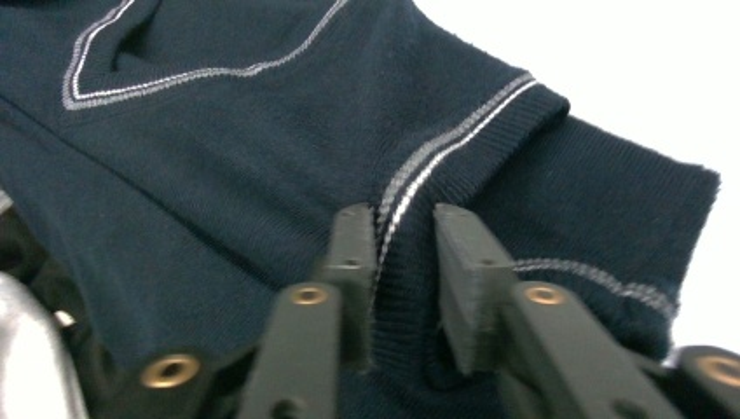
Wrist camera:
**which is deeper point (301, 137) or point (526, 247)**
point (301, 137)

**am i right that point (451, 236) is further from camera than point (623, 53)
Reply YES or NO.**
NO

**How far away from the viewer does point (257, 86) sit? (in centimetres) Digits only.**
18.6

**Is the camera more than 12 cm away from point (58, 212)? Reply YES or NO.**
YES

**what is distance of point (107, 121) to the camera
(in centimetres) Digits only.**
18.2

